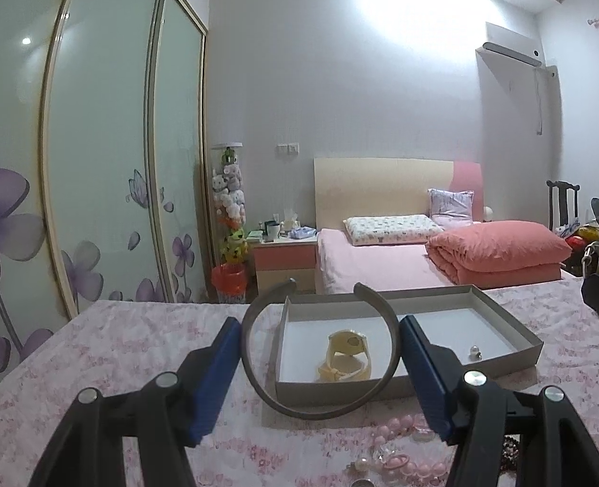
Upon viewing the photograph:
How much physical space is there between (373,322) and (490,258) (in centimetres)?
98.0

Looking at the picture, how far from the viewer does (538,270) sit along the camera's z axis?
3.528 ft

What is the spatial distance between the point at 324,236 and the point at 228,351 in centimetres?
200.7

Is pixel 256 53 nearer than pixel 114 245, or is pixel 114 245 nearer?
pixel 114 245

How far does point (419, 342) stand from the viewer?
91mm

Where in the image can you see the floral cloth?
(132, 344)

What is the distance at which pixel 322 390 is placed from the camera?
0.842 feet

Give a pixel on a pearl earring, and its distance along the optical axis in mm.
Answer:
(476, 352), 301 mm

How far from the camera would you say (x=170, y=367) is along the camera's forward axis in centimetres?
32.6

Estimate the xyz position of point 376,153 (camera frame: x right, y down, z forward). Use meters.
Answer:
(0.602, -0.725, 2.202)

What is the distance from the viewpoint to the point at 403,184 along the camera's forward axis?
2184 mm

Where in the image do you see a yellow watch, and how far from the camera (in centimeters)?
[347,356], 34.2 centimeters

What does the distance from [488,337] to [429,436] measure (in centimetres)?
20.7

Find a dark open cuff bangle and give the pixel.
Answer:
(308, 407)

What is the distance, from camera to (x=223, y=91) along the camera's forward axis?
2.097 m

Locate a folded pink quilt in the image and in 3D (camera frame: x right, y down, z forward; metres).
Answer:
(498, 253), at (0.882, 0.038, 1.082)

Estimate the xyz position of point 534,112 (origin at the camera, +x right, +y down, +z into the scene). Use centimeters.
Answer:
(235.4, -137.1, 203.7)

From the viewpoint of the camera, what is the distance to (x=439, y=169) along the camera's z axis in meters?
2.154

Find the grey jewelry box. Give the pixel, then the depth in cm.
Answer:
[336, 389], 25.6 cm

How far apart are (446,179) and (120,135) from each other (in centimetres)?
230.4

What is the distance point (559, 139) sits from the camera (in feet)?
6.583

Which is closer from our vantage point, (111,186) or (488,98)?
(111,186)

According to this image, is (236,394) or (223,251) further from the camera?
(223,251)
